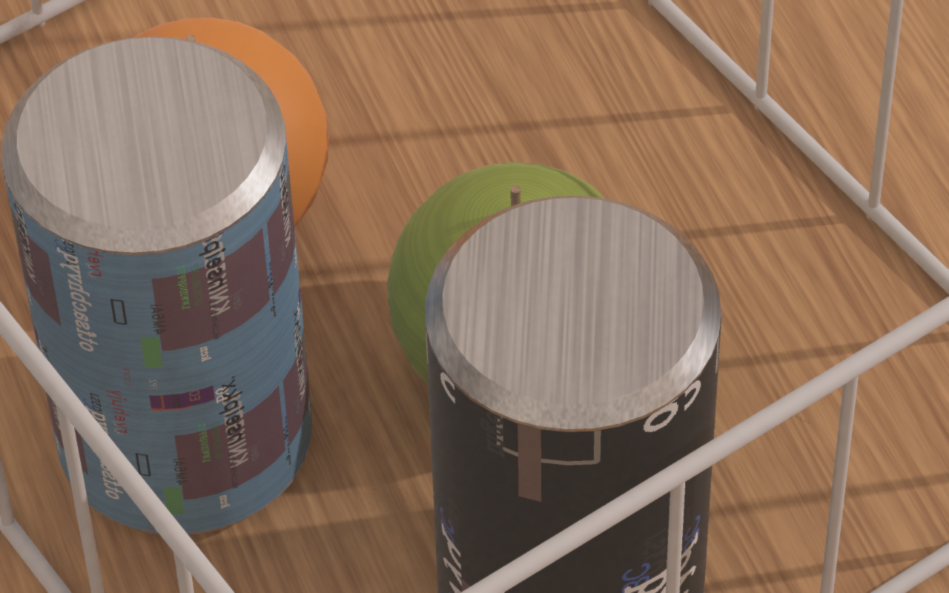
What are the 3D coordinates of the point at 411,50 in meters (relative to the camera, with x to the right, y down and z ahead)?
(-0.018, -0.069, 0.979)

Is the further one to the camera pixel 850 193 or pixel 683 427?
pixel 850 193

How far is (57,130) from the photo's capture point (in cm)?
80.2

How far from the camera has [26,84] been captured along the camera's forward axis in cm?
97.4

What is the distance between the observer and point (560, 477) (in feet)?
2.513

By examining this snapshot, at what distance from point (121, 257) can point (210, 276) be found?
23 millimetres

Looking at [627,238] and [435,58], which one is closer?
[627,238]

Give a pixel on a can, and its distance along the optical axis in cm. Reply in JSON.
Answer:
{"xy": [569, 393], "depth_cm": 75.2}

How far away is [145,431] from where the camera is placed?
0.839 meters

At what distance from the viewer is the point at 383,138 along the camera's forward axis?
0.959m

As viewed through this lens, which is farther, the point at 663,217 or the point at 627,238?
the point at 663,217

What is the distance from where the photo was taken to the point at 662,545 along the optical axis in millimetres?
799

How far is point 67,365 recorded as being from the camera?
0.831m

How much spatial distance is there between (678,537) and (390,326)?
0.565ft

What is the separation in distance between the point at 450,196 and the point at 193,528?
0.106 metres

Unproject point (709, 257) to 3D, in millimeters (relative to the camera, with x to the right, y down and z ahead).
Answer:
(63, -10, 931)

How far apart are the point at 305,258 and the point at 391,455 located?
7.0 centimetres

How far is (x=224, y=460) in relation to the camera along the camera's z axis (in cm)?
85.3
